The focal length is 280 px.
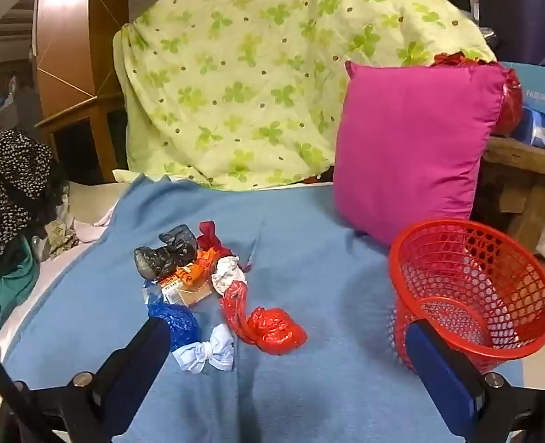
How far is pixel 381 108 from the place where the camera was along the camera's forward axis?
1.516 ft

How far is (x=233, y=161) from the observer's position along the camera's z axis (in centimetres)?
103.5

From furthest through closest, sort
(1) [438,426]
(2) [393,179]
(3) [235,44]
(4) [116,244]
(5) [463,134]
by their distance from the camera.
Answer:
(3) [235,44], (4) [116,244], (2) [393,179], (5) [463,134], (1) [438,426]

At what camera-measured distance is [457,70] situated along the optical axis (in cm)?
33.0

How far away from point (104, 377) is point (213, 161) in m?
1.021

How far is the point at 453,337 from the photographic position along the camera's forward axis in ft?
0.668

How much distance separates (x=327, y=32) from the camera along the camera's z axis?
0.763m

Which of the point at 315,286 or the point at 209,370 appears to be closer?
the point at 209,370

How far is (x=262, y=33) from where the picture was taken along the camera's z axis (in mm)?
975

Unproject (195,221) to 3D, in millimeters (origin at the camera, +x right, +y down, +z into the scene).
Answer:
(-213, -2, 770)

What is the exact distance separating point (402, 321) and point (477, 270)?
19.6 centimetres

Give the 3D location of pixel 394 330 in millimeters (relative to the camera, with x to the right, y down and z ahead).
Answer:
(165, 147, 338)

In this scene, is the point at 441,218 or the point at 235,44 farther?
the point at 235,44

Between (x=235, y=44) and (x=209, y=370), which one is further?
(x=235, y=44)

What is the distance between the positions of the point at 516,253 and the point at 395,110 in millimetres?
308

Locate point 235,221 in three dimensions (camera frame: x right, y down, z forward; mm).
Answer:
(-94, -1, 728)

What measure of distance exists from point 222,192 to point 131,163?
0.596m

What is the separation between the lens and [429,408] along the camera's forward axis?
253mm

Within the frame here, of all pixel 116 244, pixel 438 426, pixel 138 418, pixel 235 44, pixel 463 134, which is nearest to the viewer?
pixel 438 426

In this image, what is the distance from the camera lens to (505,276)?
31.2 cm

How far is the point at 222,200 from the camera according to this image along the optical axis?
34.87 inches

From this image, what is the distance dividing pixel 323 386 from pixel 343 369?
0.117 feet

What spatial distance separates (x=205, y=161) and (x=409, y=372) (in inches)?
37.41
